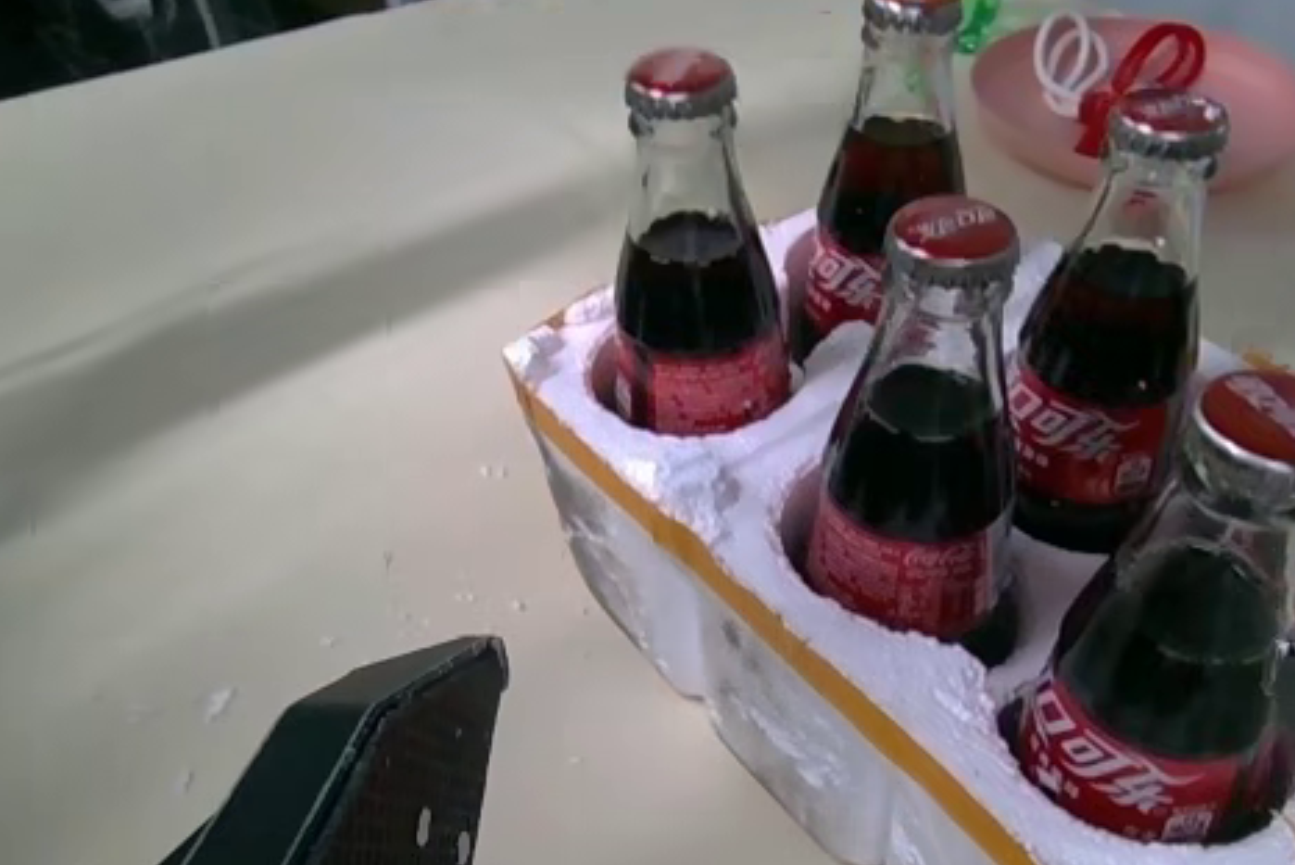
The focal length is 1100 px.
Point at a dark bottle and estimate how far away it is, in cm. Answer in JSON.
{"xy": [1110, 335], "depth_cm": 27.8}
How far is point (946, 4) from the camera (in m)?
0.303
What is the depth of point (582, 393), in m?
0.318
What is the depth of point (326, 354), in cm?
48.7
